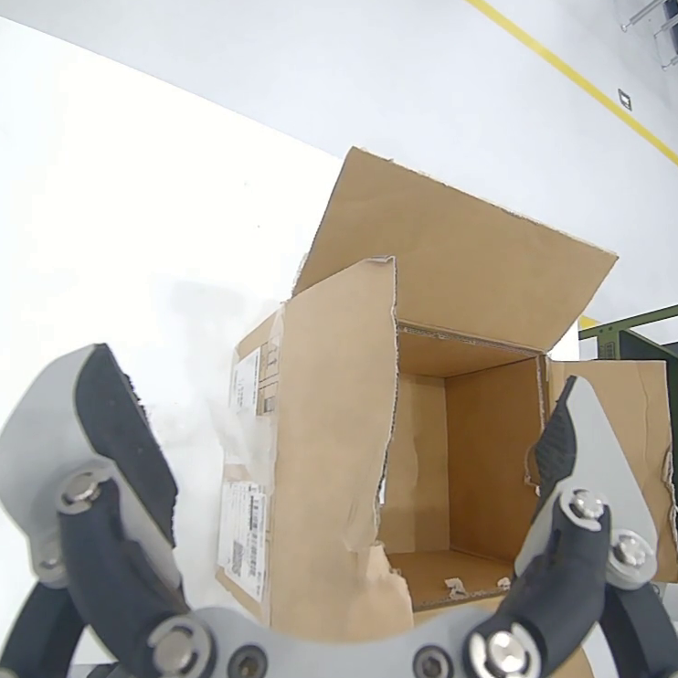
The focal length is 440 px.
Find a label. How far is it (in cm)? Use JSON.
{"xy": [245, 501], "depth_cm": 36.8}
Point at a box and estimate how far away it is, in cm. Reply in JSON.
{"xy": [391, 400], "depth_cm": 22.4}
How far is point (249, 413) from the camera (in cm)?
39.5
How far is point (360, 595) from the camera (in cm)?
22.4
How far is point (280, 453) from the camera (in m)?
0.307
